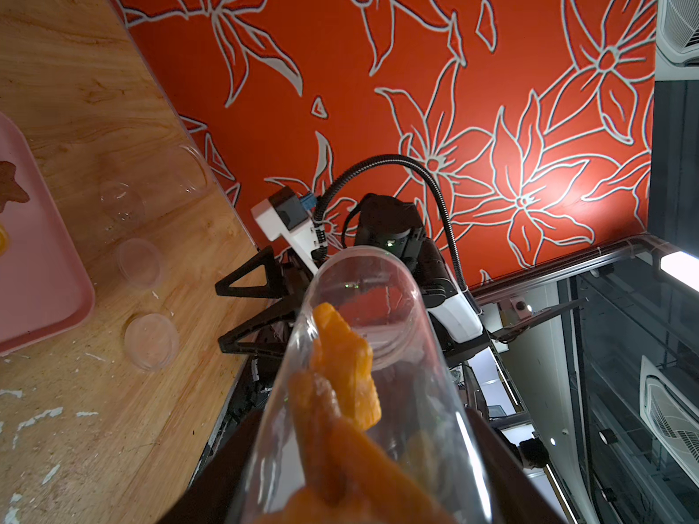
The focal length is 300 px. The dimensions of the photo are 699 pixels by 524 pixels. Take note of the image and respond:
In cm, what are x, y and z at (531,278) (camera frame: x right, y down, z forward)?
(48.8, 4.2, 78.4)

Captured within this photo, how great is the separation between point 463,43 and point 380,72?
0.559 feet

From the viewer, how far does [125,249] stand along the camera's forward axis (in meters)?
0.393

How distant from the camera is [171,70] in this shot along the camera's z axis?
0.623 m

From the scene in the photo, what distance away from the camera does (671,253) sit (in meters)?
0.642

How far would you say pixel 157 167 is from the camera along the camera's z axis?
19.30 inches

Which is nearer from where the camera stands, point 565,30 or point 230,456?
point 230,456

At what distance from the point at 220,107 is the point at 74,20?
250 mm

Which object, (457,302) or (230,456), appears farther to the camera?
(457,302)

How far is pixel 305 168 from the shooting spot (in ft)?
2.318

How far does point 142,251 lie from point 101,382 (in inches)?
6.47

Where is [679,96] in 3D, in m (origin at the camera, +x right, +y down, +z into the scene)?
(2.175, -1.021, 1.859)

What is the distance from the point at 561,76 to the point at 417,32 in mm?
311

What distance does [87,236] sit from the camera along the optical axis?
1.157ft

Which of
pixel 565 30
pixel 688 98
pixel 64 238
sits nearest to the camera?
pixel 64 238

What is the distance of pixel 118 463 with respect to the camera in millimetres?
313

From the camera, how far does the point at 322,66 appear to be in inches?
23.85
